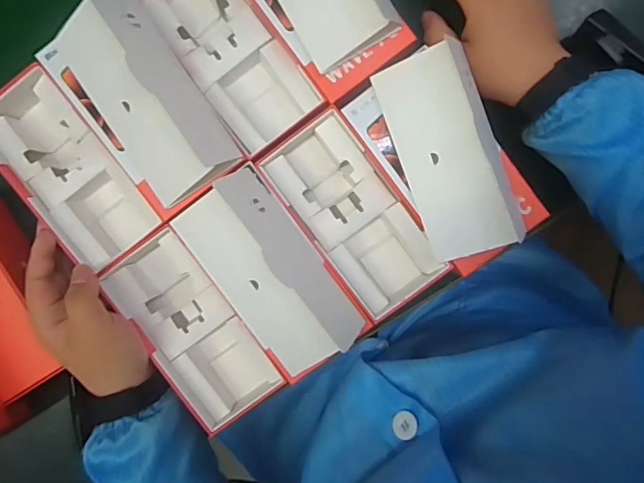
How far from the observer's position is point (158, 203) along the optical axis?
39.6 centimetres

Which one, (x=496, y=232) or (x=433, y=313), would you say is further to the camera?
(x=433, y=313)

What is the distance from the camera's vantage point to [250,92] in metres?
0.436

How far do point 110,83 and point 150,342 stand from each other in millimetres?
226

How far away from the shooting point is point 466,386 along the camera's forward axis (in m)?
0.333

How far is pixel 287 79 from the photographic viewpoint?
414 millimetres

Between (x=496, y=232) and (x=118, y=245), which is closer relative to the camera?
(x=496, y=232)

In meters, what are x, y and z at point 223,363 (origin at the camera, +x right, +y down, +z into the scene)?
(-0.097, 0.122, 0.453)

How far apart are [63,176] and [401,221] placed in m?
0.315

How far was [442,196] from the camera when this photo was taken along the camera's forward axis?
376 millimetres

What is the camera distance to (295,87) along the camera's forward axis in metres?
0.414

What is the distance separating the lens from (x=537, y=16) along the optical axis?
15.26 inches

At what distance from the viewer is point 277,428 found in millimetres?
553

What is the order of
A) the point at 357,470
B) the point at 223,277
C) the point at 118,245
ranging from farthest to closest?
the point at 118,245 → the point at 223,277 → the point at 357,470

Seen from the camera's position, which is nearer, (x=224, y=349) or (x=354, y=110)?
(x=354, y=110)

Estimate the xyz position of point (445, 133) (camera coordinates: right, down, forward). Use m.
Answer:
(0.098, -0.086, 0.363)

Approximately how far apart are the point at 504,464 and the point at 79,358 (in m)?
0.324

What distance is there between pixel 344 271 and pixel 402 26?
0.214m

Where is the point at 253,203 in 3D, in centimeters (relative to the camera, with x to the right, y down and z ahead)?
(-5.5, -3.0, 36.8)

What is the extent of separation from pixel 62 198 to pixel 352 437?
1.085 feet

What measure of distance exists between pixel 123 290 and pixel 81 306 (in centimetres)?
5.4

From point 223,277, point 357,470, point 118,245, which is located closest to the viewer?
point 357,470

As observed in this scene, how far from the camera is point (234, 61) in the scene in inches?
15.86
